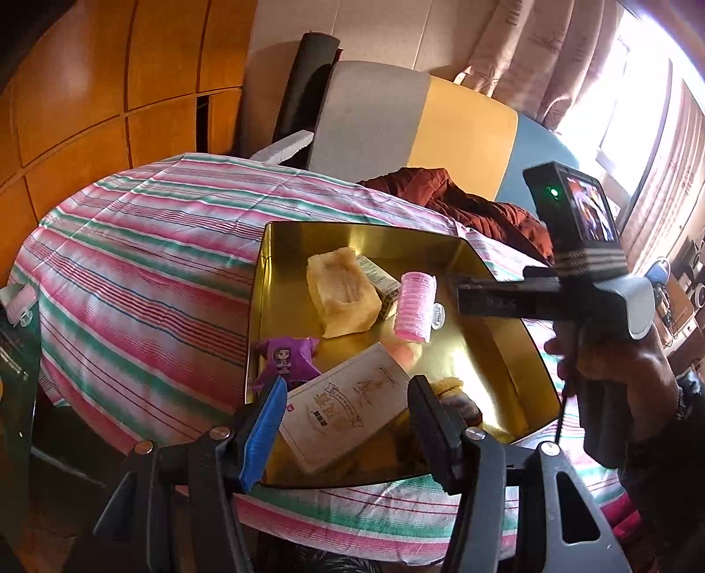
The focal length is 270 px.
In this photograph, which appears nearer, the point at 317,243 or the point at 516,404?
the point at 516,404

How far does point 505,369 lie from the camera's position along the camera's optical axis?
10.89 inches

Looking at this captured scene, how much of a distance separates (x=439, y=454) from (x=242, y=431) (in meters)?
0.066

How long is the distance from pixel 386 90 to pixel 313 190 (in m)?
0.685

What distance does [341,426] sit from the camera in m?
0.154

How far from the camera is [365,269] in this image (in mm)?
299

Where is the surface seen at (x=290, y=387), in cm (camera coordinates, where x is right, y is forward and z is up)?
(-4.1, 19.1, -5.8)

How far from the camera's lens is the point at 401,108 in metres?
0.790

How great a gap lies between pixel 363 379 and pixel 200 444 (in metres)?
0.123

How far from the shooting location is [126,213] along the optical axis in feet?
1.166

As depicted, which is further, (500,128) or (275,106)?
(275,106)

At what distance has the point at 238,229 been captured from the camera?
0.363 meters

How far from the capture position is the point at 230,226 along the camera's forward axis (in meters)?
0.364

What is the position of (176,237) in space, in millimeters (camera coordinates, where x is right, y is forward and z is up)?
(-250, 331, 103)

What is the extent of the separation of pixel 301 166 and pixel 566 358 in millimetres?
1093

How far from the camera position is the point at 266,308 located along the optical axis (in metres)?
0.277

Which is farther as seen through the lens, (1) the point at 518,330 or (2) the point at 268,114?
(2) the point at 268,114
